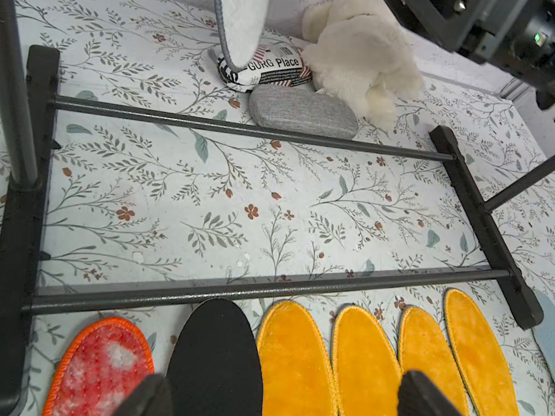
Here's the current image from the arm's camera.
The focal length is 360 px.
The physical width of the plush toy comes out to 5.8 in.
Based on the photo, the length of the plush toy is estimated at 9.3 in.
The plush toy lies at roughly 19.6 in from the camera.
